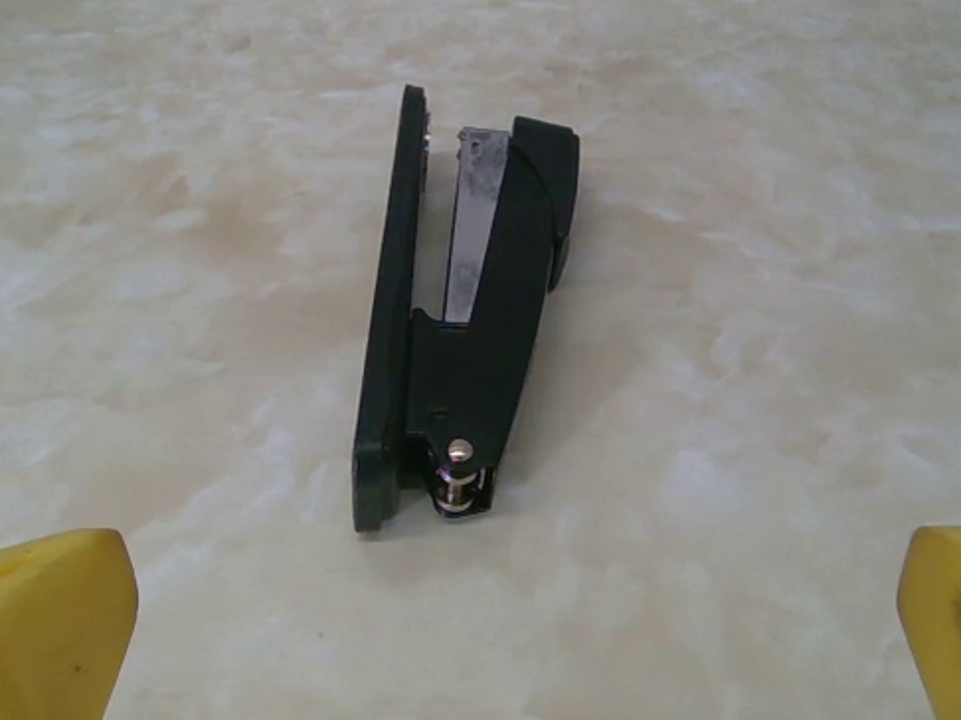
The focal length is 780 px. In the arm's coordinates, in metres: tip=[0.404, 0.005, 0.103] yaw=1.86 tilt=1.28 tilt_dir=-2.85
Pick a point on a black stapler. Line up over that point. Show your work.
Black stapler: pixel (477, 307)
Going straight down, the gripper lands: below the image
Gap right in the image ≈ -0.012 m
Gap up in the image ≈ 0.105 m
Image right, in the arm's axes = (cos(yaw), sin(yaw)) = (cos(1.86), sin(1.86)) = (-0.285, 0.958)
Image up, in the arm's axes = (-sin(yaw), cos(yaw)) = (-0.958, -0.285)
Move = gap right × image right + gap up × image up = -0.012 × (-0.285, 0.958) + 0.105 × (-0.958, -0.285) = (-0.097, -0.041) m
New position = tip + move = (0.404, 0.005) + (-0.097, -0.041) = (0.307, -0.036) m
Length of the move = √((-0.097)² + (-0.041)²) = 0.105 m
Lined up before moving (within 0.02 m)? 0.105 ≥ 0.02, so no
